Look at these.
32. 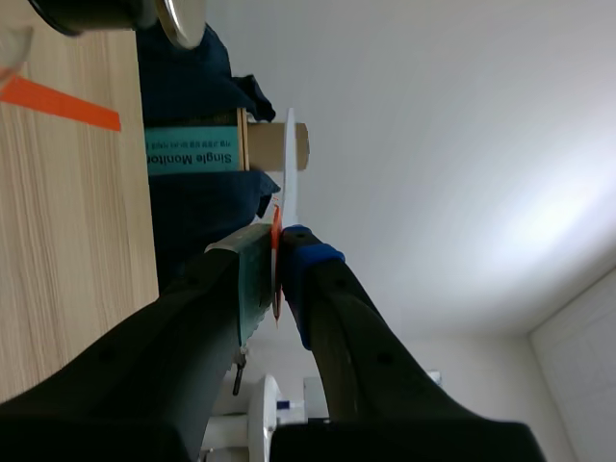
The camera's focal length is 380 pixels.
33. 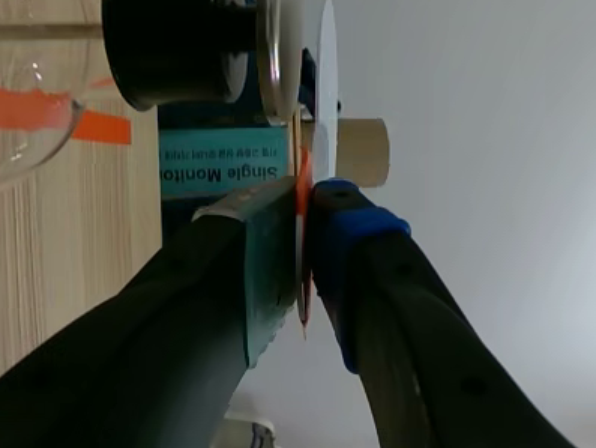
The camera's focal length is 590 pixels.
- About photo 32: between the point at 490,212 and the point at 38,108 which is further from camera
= point at 490,212
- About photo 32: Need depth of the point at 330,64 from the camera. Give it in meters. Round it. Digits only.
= 0.9
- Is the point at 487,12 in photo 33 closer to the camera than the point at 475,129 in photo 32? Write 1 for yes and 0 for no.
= 1
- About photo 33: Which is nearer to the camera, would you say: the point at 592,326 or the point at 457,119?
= point at 457,119
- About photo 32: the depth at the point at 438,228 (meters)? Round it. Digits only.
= 1.5
